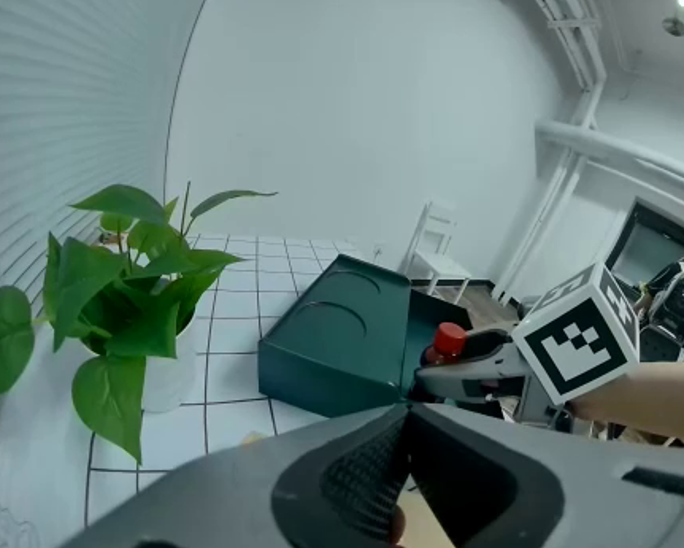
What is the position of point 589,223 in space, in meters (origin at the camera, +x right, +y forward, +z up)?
(2.461, 1.607, 0.587)

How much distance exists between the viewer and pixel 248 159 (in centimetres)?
124.2

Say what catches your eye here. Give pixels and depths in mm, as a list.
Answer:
- box (330,345): 243 mm
- bottle (445,343): 217 mm

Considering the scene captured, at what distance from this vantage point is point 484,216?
2.093 m

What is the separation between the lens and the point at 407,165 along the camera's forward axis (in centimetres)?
158.9

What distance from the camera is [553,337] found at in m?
0.111

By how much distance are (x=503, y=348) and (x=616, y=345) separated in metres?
0.101

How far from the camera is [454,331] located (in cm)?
22.2

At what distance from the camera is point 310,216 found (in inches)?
61.37

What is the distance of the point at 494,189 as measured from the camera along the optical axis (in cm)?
195.1

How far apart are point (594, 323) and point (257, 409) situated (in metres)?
0.302

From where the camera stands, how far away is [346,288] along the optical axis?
353 millimetres

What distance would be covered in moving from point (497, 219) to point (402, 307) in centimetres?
248.6

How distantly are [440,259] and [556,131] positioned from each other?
5.917 ft

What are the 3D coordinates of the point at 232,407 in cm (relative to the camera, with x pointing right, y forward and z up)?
(-12.0, 22.9, -13.5)

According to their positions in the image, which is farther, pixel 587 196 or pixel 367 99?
pixel 587 196

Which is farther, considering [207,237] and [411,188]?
[411,188]

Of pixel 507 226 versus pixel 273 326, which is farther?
pixel 507 226
